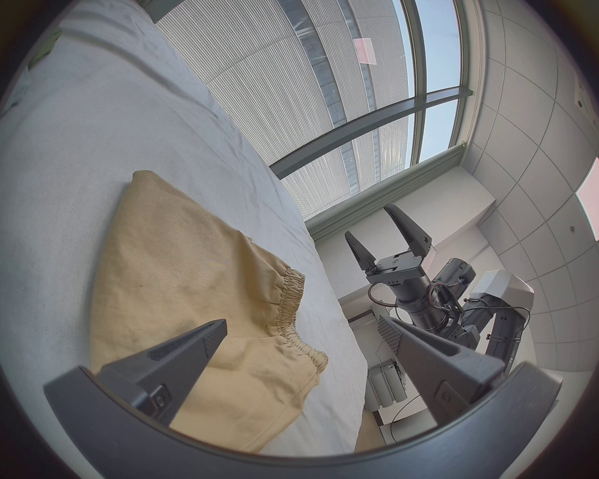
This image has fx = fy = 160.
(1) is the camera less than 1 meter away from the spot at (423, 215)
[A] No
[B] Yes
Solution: [A] No
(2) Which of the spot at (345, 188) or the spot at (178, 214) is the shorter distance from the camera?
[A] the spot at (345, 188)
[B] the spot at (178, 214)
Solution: [B] the spot at (178, 214)
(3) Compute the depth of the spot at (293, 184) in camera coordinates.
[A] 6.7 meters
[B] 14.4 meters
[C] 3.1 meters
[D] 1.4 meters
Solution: [D] 1.4 meters
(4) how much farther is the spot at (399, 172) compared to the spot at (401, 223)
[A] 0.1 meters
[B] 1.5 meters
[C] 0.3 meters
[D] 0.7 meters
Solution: [B] 1.5 meters
